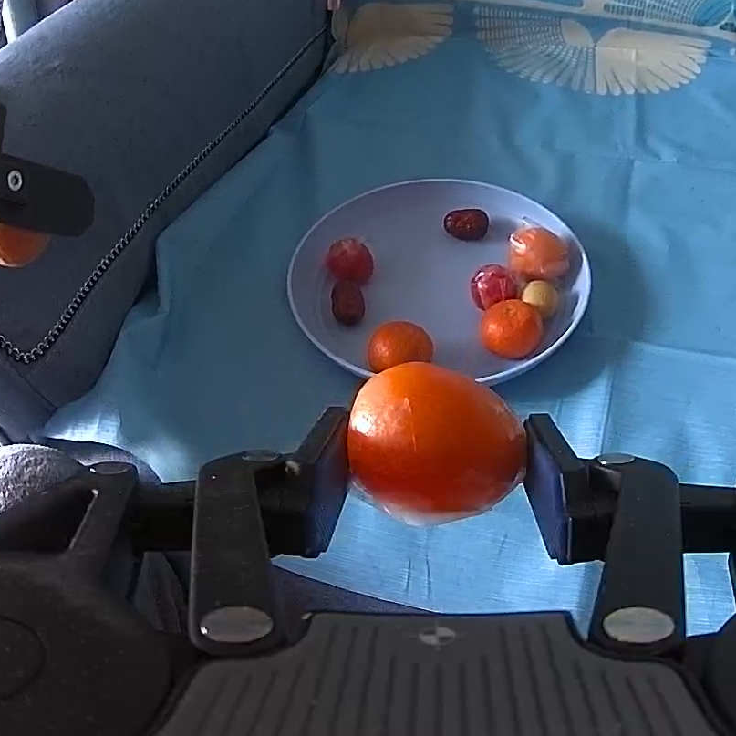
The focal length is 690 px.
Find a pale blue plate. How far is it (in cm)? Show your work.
Location: (423, 267)
Edges: (288, 269), (590, 291)
Size in the image = √((590 − 288)² + (291 − 269)²) = 303 px
Actual size ≈ 19.8 cm
Distance from the camera = focal length × actual size / size in the image = 690 × 19.8 / 303 = 45.1 cm
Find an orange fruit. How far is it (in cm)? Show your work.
Location: (509, 325)
Edges: (480, 329), (543, 329)
Size in the image = 543 − 480 = 63 px
Actual size ≈ 3.8 cm
Distance from the camera = focal length × actual size / size in the image = 690 × 3.8 / 63 = 41.6 cm
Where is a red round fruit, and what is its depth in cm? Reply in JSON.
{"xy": [347, 259], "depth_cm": 45.6}
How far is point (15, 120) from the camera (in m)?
0.382
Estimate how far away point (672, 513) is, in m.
0.080
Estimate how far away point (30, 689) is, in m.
0.042
